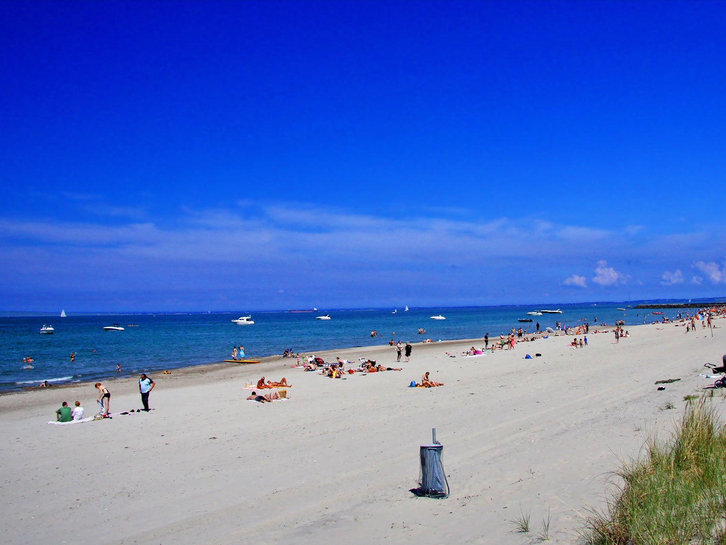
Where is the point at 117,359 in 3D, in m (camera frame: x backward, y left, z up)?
(-41.69, 20.30, -7.19)

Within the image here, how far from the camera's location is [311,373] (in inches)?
1045

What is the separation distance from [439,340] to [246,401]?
38591 mm

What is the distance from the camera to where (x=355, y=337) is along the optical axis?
66.4 metres

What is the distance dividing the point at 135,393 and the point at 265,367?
10.7 m

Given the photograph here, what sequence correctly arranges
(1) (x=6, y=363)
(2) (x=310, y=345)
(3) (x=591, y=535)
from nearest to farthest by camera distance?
1. (3) (x=591, y=535)
2. (1) (x=6, y=363)
3. (2) (x=310, y=345)

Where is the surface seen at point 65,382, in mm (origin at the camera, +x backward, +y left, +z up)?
(-28417, 16758, -6191)

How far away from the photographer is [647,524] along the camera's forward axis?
4485 millimetres

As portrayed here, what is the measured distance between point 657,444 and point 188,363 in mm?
35483

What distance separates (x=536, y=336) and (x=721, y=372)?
37.5 metres

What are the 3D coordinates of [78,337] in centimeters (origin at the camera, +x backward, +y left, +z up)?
(-7458, 4195, -961)

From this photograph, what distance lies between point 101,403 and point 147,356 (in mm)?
30119

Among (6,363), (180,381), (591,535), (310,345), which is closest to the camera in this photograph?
(591,535)

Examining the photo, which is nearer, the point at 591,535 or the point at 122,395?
the point at 591,535

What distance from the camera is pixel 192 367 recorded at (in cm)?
3454

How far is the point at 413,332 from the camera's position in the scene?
2975 inches

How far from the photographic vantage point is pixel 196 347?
5361cm

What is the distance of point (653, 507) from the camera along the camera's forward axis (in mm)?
4761

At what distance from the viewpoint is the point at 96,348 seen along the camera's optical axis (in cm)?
5311

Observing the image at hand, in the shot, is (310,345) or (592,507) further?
(310,345)

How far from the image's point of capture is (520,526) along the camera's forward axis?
573cm

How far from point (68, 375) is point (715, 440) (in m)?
34.4

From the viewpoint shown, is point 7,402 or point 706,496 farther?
point 7,402
